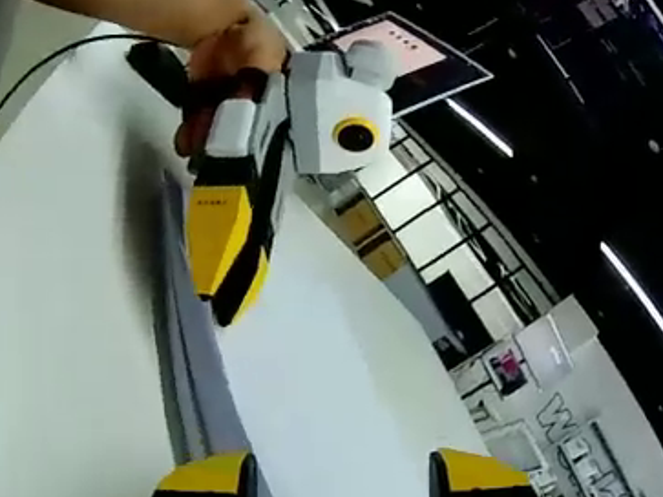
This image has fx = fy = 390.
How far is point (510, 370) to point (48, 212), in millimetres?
Roughly 3230 mm in a straight line.
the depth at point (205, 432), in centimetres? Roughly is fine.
Estimated at 13 cm.
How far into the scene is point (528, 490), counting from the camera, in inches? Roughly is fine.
Estimated at 3 in.
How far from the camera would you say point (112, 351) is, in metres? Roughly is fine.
Estimated at 0.13 m.
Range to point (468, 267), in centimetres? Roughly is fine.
Approximately 569 cm.
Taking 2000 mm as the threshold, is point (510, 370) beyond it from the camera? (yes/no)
Yes
